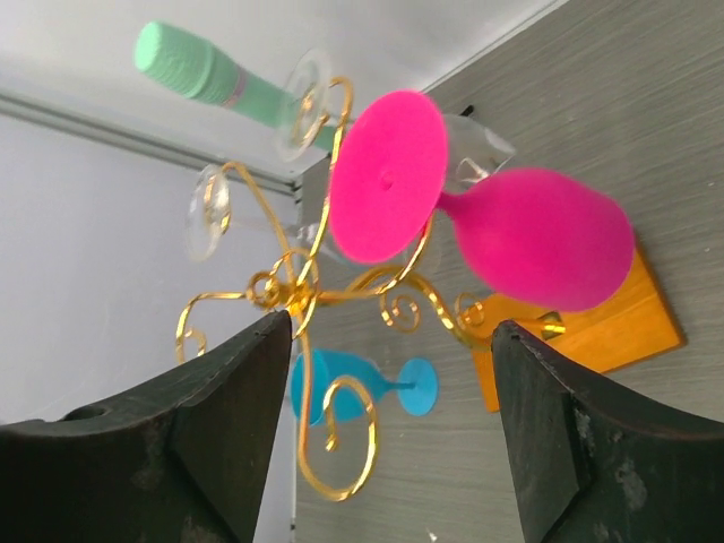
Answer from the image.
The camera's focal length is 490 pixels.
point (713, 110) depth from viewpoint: 0.405 meters
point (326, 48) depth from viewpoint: 0.660 meters
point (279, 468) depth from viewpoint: 0.862 meters
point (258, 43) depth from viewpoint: 0.657 meters
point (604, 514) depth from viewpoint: 0.067 meters
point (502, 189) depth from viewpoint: 0.244 meters
